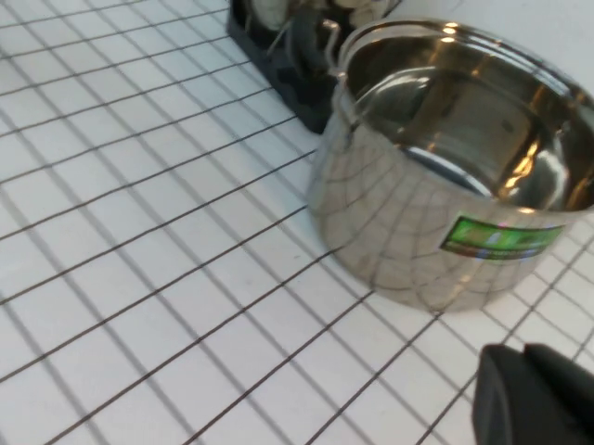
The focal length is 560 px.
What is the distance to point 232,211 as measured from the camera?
46.1 cm

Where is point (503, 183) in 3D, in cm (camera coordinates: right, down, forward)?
(19.1, -4.7, 51.9)

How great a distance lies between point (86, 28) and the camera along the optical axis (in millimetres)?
575

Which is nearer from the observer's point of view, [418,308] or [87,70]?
[418,308]

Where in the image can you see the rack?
[279, 56]

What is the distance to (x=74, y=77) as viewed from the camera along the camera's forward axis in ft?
1.709

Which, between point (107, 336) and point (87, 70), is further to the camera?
point (87, 70)

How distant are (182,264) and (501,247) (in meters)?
0.224

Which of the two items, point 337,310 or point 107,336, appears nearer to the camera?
point 107,336

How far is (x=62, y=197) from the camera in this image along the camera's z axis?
16.81 inches

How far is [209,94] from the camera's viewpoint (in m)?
0.556

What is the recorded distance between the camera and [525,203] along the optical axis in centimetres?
49.4

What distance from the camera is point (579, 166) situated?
44.6cm

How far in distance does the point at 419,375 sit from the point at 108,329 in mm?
216

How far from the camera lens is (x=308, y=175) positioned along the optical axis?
1.687 feet

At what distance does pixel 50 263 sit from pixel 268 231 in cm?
16.3

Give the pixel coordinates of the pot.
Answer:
(445,177)

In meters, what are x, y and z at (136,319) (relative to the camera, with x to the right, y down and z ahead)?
(-0.105, 0.056, 0.375)

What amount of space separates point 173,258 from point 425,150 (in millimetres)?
274
